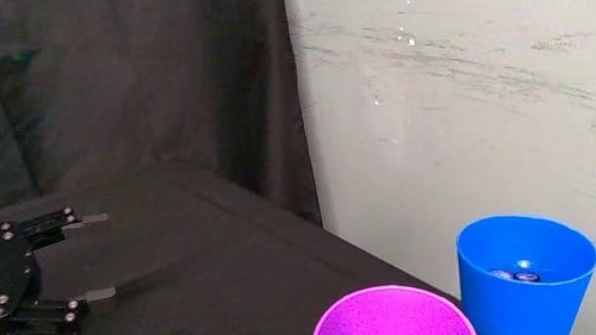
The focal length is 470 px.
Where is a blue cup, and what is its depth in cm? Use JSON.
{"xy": [523, 317], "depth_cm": 20.2}
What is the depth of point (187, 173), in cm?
76.8
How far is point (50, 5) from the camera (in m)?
0.685
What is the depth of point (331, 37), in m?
0.878
